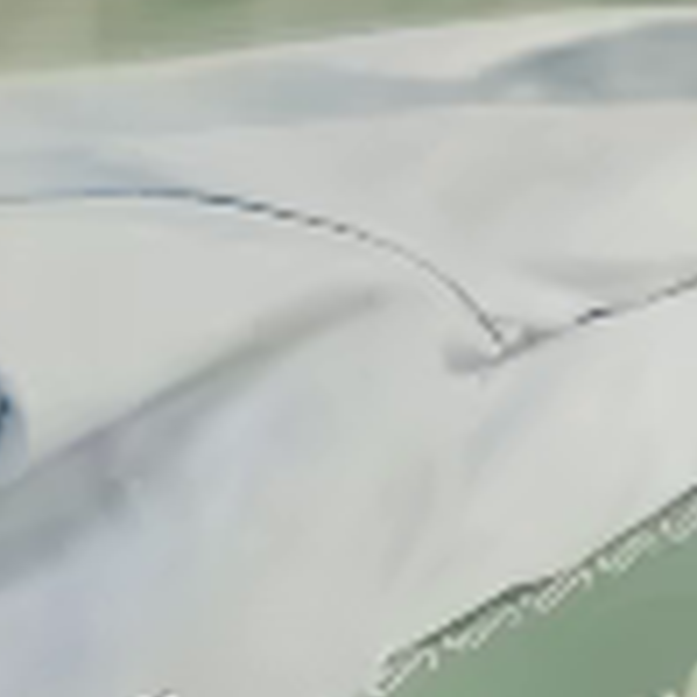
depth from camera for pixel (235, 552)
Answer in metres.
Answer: 0.351 metres
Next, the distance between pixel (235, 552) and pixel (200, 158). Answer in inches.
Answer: 3.2 inches
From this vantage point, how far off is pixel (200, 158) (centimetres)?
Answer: 32.7 centimetres
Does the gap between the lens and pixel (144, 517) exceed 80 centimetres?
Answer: No
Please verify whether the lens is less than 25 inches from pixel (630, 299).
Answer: Yes
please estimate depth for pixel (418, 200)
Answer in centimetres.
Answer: 37.6 centimetres
